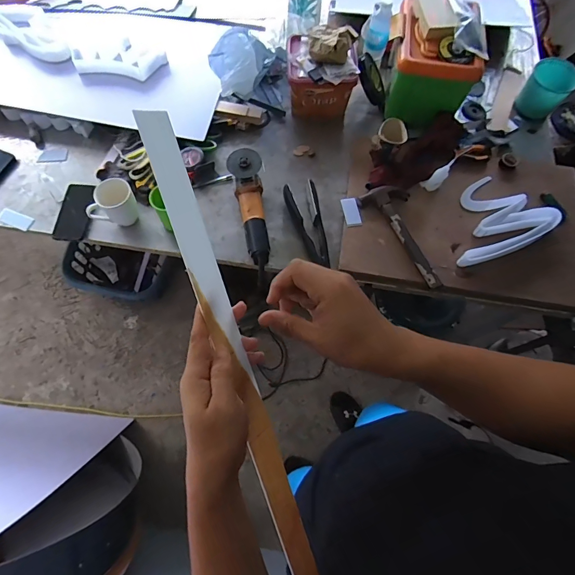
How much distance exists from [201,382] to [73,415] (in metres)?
1.363

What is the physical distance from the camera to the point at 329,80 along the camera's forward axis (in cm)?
97.4

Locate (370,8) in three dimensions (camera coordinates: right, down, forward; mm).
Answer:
(243, -830, 1122)

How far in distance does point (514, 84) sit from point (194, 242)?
1.261m

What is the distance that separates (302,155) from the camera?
1.040 m

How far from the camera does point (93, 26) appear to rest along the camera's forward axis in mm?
1098

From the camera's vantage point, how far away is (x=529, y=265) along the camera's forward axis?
0.868 meters

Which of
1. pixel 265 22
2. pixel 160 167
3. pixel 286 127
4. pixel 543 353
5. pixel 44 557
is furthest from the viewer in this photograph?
pixel 543 353

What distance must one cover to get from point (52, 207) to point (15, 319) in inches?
36.00

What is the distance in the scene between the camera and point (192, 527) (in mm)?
333

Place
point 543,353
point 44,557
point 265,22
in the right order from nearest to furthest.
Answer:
point 44,557, point 265,22, point 543,353

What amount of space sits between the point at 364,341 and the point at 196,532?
23.2 centimetres

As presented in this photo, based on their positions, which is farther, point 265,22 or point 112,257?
point 112,257

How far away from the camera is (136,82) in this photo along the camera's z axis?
40.86 inches

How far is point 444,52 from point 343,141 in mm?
313

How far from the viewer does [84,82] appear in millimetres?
1041

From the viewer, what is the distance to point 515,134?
109.3 centimetres

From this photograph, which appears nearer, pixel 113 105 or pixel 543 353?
pixel 113 105

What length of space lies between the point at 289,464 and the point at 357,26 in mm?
1506

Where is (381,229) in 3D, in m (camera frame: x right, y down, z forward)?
(0.230, -0.144, 0.934)

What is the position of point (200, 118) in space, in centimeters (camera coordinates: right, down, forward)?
(-24.6, -47.2, 102.6)

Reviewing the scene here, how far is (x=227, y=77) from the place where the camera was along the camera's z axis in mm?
905

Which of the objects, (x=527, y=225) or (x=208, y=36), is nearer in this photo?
(x=527, y=225)
